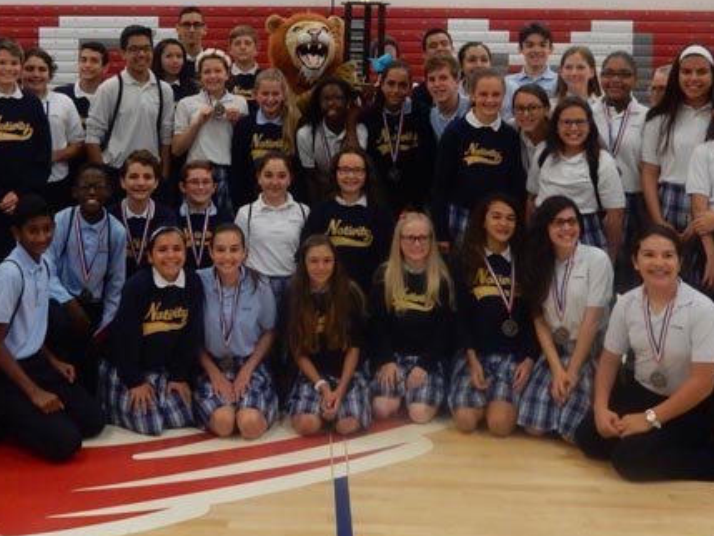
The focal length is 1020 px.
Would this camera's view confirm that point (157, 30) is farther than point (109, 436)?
Yes

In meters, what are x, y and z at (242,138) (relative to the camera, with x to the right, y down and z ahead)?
(-0.52, -0.58, 4.61)

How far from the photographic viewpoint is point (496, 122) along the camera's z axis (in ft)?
14.3

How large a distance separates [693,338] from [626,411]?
0.38 meters

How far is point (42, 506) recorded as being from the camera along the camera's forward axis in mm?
3197

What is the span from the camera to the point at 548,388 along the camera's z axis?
13.1 feet

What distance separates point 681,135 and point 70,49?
35.7ft

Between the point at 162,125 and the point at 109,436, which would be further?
the point at 162,125

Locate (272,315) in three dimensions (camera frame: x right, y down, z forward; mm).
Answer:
(-340, 190, 4080)

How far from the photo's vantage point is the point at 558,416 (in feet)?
12.9

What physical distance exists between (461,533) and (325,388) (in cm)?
100

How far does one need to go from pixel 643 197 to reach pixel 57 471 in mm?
2597

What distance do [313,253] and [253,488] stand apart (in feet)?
3.16

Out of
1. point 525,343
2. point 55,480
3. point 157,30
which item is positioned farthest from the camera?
point 157,30

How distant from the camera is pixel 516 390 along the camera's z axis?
13.2ft

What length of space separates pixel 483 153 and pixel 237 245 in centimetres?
113

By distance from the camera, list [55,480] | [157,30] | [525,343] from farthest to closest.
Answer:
[157,30], [525,343], [55,480]

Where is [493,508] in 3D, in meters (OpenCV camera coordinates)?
(0.43, 0.77, 3.32)

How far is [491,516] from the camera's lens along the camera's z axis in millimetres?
3262

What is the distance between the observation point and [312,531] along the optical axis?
3.09 m

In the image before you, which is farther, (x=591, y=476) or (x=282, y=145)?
(x=282, y=145)

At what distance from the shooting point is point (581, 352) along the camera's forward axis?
3.92 m

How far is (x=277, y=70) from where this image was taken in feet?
15.2
